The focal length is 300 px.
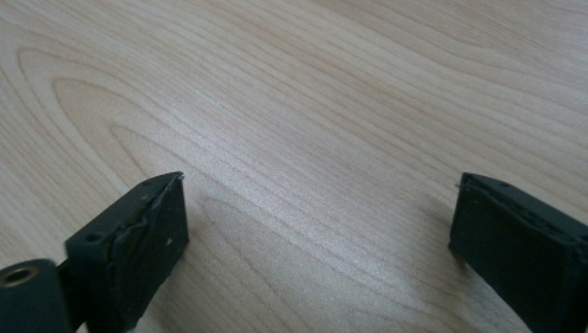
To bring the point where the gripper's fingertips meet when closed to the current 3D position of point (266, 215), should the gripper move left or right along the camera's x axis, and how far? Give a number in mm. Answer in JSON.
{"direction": "left", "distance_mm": 18}

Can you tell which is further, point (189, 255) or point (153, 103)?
point (153, 103)

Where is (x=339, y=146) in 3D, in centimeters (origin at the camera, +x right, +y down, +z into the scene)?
(1.7, -0.8, 11.5)

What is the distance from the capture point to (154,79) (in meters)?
0.13

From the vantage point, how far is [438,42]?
13.9cm

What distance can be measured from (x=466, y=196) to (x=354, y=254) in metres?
0.04

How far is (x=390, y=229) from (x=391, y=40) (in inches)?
3.50

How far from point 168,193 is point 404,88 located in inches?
4.00

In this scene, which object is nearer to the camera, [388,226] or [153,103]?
[388,226]

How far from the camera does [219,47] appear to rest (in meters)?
0.14

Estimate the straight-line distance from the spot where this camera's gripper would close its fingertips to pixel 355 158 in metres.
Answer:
0.02

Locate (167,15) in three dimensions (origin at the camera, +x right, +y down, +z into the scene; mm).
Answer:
(-62, -74, 148)

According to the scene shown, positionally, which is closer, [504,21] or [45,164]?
[45,164]

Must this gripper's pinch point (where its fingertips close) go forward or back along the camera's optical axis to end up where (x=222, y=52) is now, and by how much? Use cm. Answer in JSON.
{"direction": "forward", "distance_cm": 2.5}

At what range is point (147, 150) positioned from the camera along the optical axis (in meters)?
0.12

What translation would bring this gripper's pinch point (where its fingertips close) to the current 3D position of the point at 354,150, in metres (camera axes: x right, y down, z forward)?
(0.014, -0.012, 0.002)

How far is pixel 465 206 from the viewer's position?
0.263 ft

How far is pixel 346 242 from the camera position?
0.330 feet

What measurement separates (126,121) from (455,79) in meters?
0.14

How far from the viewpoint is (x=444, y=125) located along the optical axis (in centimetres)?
11.9

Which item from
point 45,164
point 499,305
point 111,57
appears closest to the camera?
point 499,305

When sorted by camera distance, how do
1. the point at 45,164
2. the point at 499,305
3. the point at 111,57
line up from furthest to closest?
the point at 111,57 > the point at 45,164 > the point at 499,305

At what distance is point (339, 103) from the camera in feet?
0.41

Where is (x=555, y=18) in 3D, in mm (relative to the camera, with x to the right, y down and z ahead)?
(127, -71, 145)

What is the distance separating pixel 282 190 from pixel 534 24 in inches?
5.76

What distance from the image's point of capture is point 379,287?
0.10 meters

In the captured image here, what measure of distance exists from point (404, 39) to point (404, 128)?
0.163ft
